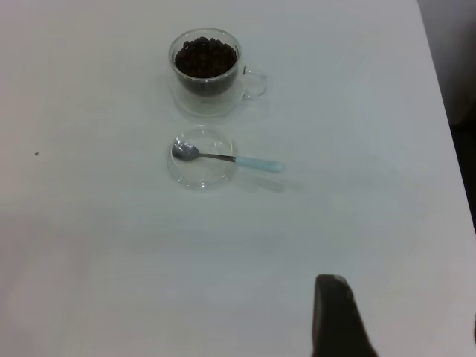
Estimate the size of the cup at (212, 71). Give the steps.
Actual span ≈ 10.7 cm
Endpoints: (191, 30), (231, 108)
Span in the image = sqrt((231 - 191)^2 + (108 - 30)^2) = 88 px
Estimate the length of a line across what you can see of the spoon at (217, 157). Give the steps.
Actual span ≈ 13.2 cm
Endpoints: (171, 147), (277, 172)
Span in the image = sqrt((277 - 171)^2 + (172 - 147)^2) = 109 px
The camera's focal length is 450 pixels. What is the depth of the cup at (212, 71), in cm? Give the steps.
Depth = focal length * actual span / span in the image = 450 * 10.7 / 88 = 54.7 cm
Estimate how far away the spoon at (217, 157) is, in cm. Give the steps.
Depth = focal length * actual span / span in the image = 450 * 13.2 / 109 = 54.5 cm
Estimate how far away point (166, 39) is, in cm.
65.0
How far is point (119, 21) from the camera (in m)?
0.667
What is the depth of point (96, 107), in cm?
58.7
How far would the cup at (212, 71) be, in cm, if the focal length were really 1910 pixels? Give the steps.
Depth = focal length * actual span / span in the image = 1910 * 10.7 / 88 = 232.2 cm
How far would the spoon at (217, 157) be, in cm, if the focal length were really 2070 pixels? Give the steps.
Depth = focal length * actual span / span in the image = 2070 * 13.2 / 109 = 250.7 cm
